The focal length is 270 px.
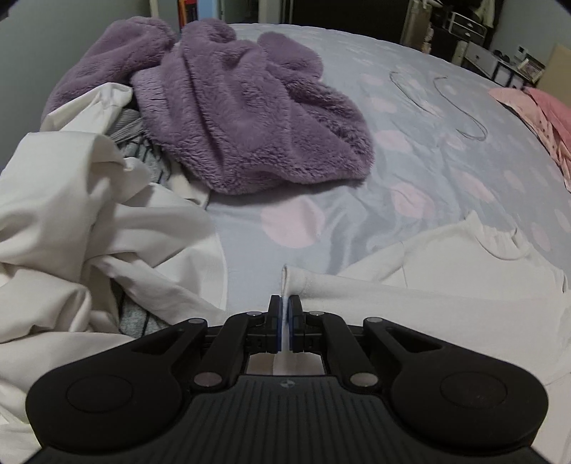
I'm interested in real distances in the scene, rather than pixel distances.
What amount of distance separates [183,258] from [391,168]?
0.33 m

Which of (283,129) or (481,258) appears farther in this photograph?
(481,258)

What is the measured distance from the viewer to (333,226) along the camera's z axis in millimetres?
304

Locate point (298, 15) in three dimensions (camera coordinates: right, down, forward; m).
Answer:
(0.091, -1.774, 1.568)

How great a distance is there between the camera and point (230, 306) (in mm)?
248

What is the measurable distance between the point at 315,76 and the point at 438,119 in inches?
13.86

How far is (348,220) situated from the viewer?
0.31 meters

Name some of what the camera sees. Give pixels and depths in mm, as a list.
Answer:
- purple fleece garment (242, 114): 272 mm
- spotted pale blue bedsheet (410, 118): 495 mm

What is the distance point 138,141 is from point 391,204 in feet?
1.07

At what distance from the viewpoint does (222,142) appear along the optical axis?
267 millimetres

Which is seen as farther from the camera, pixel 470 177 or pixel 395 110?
pixel 395 110

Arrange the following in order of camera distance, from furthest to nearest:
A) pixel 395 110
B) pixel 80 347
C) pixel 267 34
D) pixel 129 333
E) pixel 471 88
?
pixel 471 88, pixel 395 110, pixel 267 34, pixel 129 333, pixel 80 347

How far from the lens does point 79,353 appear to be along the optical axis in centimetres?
10.0

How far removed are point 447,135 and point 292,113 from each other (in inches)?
15.38

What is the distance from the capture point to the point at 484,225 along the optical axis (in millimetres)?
339

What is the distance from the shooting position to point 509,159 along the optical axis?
0.48 meters

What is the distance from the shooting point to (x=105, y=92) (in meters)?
0.22

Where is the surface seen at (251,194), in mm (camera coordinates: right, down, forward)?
(-44, -55, 323)
